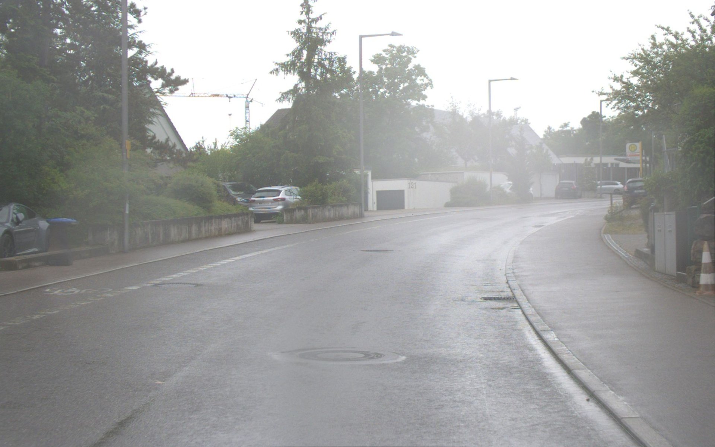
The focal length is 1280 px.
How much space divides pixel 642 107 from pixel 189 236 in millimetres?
15069

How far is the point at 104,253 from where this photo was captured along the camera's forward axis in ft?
91.9

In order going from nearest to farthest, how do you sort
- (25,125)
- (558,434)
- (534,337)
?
(558,434)
(534,337)
(25,125)

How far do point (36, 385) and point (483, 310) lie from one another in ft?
28.8

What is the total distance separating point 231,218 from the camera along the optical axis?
3887 cm

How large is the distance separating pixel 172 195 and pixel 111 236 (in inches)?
256

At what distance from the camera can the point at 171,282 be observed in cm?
2262

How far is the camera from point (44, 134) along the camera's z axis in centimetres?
3018

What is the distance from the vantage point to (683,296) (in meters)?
18.4

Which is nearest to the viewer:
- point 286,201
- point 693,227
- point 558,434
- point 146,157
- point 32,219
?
point 558,434

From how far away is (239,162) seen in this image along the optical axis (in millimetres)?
61994

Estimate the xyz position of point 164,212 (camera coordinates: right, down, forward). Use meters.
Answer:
(-5.06, -0.18, 33.84)

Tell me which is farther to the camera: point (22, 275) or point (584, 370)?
point (22, 275)

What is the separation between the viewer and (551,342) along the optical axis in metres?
14.0

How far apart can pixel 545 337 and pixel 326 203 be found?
37.5 metres

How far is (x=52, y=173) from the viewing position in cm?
3053

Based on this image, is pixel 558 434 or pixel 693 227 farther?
pixel 693 227

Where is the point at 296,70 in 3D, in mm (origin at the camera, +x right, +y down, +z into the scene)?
(-2747, -6883, 59576)

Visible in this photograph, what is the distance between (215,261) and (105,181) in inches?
128

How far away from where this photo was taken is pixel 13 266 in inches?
933

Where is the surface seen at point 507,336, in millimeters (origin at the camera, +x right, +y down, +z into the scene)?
(1742, 1339, 14595)

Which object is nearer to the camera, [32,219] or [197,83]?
[32,219]

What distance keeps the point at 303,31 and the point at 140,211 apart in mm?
30273
